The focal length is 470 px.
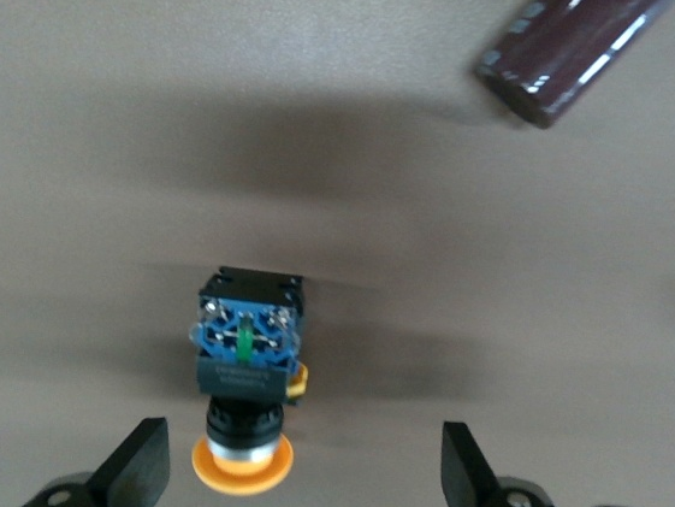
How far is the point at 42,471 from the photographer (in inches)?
8.30

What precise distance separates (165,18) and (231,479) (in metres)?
0.16

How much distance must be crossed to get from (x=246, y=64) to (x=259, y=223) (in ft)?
0.18

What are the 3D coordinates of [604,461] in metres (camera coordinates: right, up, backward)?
(0.119, -0.093, -0.204)

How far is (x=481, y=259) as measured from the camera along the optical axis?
173 millimetres

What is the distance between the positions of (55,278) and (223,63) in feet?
0.34

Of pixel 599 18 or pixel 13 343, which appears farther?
pixel 13 343

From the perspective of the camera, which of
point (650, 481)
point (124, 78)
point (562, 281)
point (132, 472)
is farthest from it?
point (650, 481)

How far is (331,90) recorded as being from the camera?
155mm

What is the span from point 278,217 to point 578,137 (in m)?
0.11

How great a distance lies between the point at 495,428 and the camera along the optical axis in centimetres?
19.9

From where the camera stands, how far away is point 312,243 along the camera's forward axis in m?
0.17

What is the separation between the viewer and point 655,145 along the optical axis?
0.520ft

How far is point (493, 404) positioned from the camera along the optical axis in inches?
7.66

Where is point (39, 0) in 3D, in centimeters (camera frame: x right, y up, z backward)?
(-9.4, 7.9, -14.7)

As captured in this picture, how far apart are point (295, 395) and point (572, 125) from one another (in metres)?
0.14

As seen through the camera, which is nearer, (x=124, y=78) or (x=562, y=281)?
(x=124, y=78)

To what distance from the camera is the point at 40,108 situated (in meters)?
0.16

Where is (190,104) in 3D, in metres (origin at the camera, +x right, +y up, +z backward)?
(-0.049, 0.050, -0.157)

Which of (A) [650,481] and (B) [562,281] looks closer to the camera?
(B) [562,281]

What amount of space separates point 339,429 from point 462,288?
8.2 cm

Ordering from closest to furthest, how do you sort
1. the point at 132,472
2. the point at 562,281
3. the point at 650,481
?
the point at 132,472 → the point at 562,281 → the point at 650,481

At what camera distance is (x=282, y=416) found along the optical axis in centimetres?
17.6
